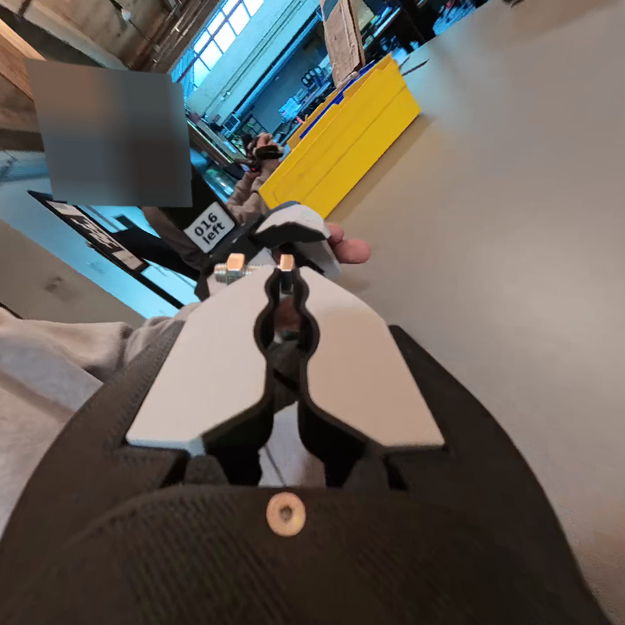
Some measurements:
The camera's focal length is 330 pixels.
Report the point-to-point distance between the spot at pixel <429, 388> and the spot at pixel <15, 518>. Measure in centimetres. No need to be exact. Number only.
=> 8
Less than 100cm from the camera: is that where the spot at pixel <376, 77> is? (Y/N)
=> Y.
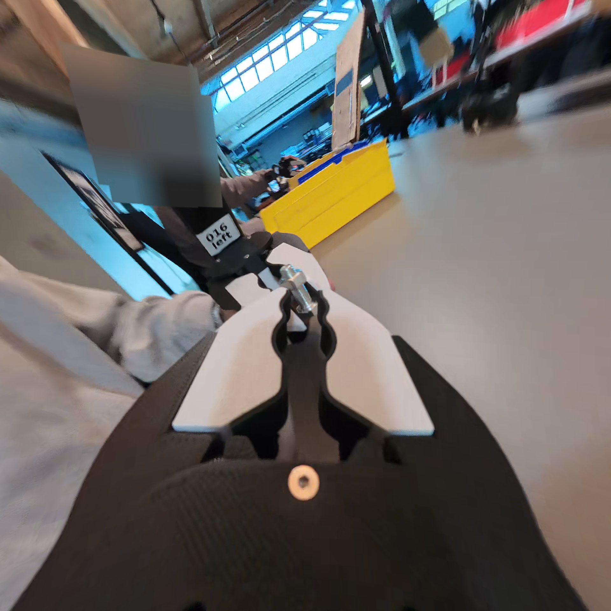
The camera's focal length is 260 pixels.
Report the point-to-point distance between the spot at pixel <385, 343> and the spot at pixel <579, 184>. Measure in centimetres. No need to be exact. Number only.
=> 35
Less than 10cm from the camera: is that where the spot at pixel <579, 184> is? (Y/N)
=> N.
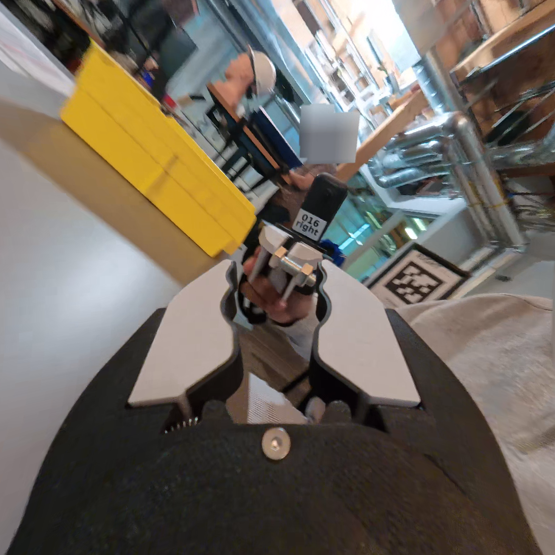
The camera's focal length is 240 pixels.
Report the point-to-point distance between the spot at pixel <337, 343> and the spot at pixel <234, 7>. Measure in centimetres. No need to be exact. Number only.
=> 625
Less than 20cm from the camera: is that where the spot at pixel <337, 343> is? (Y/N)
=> Y.
